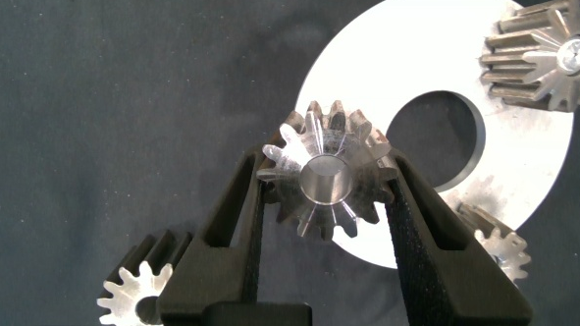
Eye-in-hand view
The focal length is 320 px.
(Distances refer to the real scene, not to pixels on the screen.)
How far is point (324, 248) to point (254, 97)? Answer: about 9.0 cm
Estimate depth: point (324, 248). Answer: about 17.6 cm
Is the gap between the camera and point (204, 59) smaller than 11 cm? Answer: no
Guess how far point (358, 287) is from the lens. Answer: about 18.3 cm
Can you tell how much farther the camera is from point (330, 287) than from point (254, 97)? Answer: about 3.1 cm
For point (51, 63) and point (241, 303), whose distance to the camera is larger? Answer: point (51, 63)
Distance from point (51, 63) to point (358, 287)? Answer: about 19.1 cm
